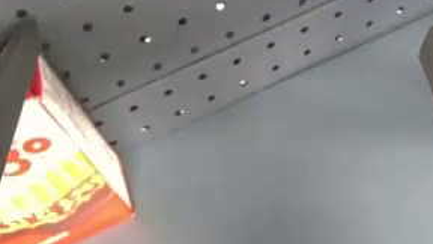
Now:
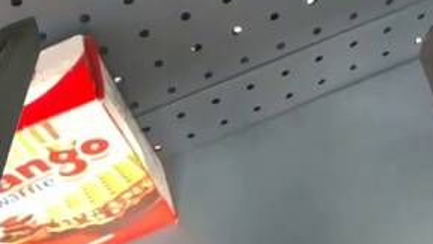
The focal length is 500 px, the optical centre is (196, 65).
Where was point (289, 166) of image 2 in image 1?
[245, 154]
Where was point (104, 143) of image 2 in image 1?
[47, 142]
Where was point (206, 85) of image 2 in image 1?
[156, 76]
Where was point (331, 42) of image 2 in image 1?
[282, 29]
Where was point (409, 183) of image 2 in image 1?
[362, 166]
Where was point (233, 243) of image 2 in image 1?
[190, 234]
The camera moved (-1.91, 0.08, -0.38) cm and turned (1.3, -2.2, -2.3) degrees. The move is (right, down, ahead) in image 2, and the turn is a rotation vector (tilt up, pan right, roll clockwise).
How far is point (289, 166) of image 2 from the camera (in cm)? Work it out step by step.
Same point in image 1: (245, 154)
Lens distortion: small
With the camera's turn undone = (245, 154) rotated by (-1.3, 2.2, 2.3) degrees = (261, 168)
Shift in x = 261 - 289 = -28 px
Pixels from centre = 261 - 196 = 65 px
Depth = (focal length * move right - pixels from centre * move ahead) / shift = (500 * (-1.91) - 65 * (-0.38)) / (-28) = (-955 - (-24.7)) / (-28) = -930.3 / (-28) = 33.2 cm
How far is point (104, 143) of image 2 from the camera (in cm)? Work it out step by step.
Same point in image 1: (47, 142)
Lens distortion: small
With the camera's turn undone = (47, 142) rotated by (-1.3, 2.2, 2.3) degrees = (64, 147)
Shift in x = 64 - 104 = -40 px
Pixels from centre = 64 - 196 = -132 px
Depth = (focal length * move right - pixels from centre * move ahead) / shift = (500 * (-1.91) - (-132) * (-0.38)) / (-40) = (-955 - 50.16) / (-40) = -1005.16 / (-40) = 25.1 cm
